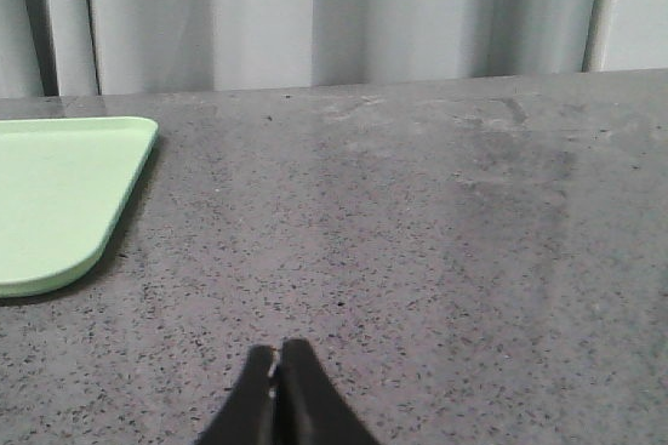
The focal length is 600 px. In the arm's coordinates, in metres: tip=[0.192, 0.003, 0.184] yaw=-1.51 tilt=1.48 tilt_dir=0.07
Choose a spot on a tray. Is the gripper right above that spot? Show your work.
Tray: pixel (1, 203)
Where the gripper would land: below the image
Gap right in the image ≈ -0.189 m
Gap up in the image ≈ 0.264 m
Image right, in the arm's axes = (cos(yaw), sin(yaw)) = (cos(-1.51), sin(-1.51)) = (0.061, -0.998)
Image up, in the arm's axes = (-sin(yaw), cos(yaw)) = (0.998, 0.061)
Move = gap right × image right + gap up × image up = -0.189 × (0.061, -0.998) + 0.264 × (0.998, 0.061) = (0.252, 0.205) m
Goal = tip + move = (0.192, 0.003) + (0.252, 0.205) = (0.444, 0.208) m
Distance to move = √(0.252² + 0.205²) = 0.325 m
Lined up (within 0.02 m)? 0.325 ≥ 0.02, so no
